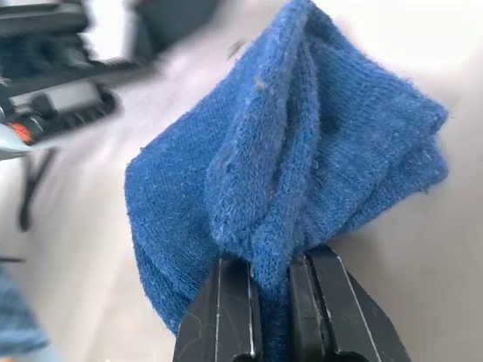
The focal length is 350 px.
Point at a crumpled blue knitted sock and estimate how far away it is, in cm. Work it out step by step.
Position in the image: (307, 158)
Edges: (169, 328), (378, 66)
Size in the image = √((378 − 169)² + (328 − 66)²) = 335 px
True size ≈ 8.6 cm
Depth = focal length × true size / size in the image = 350 × 8.6 / 335 = 9.0 cm
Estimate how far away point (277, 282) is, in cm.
7.1
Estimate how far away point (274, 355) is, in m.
0.069
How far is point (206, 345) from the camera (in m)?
0.061
